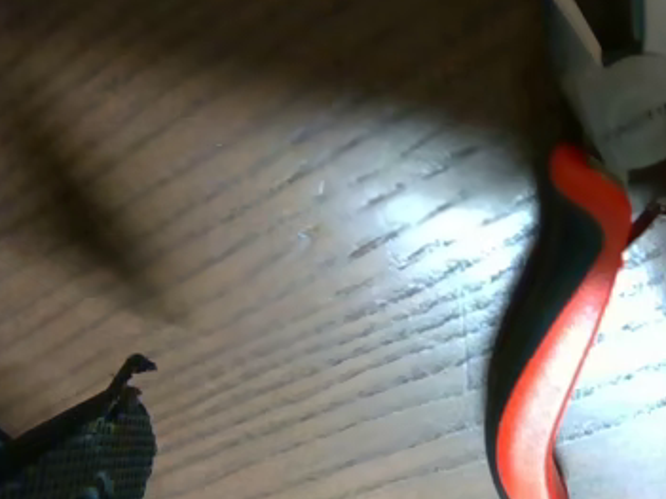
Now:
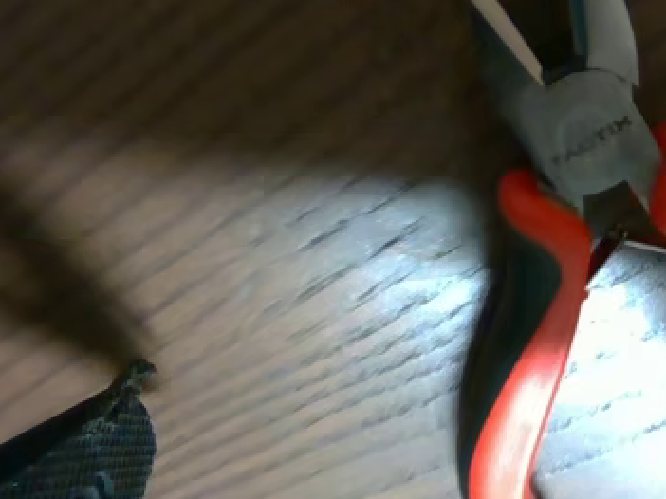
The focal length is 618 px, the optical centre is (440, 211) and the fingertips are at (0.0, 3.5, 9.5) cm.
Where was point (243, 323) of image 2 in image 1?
[298, 276]
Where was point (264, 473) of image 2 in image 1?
[301, 422]
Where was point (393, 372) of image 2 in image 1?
[432, 331]
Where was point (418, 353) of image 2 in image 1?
[457, 315]
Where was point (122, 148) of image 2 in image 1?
[208, 101]
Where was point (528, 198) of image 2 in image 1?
[578, 170]
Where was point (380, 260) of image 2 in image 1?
[433, 222]
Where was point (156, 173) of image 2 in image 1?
[235, 128]
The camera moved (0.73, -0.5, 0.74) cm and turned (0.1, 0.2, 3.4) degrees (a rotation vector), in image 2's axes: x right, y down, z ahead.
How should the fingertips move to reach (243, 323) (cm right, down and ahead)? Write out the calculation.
Match in image 1: (298, 276)
Lens distortion: small
With the camera's turn undone = (298, 276) rotated by (-0.1, -0.2, -3.4) degrees = (300, 286)
Shift in x = 300 − 243 = 57 px
Pixels from centre = 300 − 440 = -140 px
Depth = (focal length × move right − pixels from centre × move ahead) / shift = (618 × 0.73 − (-140) × 0.74) / 57 = (451.14 − (-103.6)) / 57 = 554.74 / 57 = 9.7 cm
Right of the camera = (x − centre x) × depth / focal length = (243 − 440) × 9.7 / 618 = -3.1 cm
Down from the camera = (y − centre y) × depth / focal length = (323 − 211) × 9.7 / 618 = 1.8 cm
From the fingertips = (right, down, depth) − fingertips = (-3.1, 1.8, 9.7) − (0.0, 3.5, 9.5) = (-3.1, -1.7, 0.2) cm
Would the fingertips close on that exact spot? maybe
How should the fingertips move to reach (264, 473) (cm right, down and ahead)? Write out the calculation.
Match in image 1: (301, 422)
Lens distortion: small
With the camera's turn undone = (301, 422) rotated by (-0.1, -0.2, -3.4) degrees = (311, 431)
Shift in x = 311 − 264 = 47 px
Pixels from centre = 311 − 440 = -129 px
Depth = (focal length × move right − pixels from centre × move ahead) / shift = (618 × 0.73 − (-129) × 0.74) / 47 = (451.14 − (-95.46)) / 47 = 546.6 / 47 = 11.6 cm
Right of the camera = (x − centre x) × depth / focal length = (264 − 440) × 11.6 / 618 = -3.3 cm
Down from the camera = (y − centre y) × depth / focal length = (473 − 211) × 11.6 / 618 = 4.9 cm
From the fingertips = (right, down, depth) − fingertips = (-3.3, 4.9, 11.6) − (0.0, 3.5, 9.5) = (-3.3, 1.4, 2.1) cm
Would the fingertips close on that exact spot? no
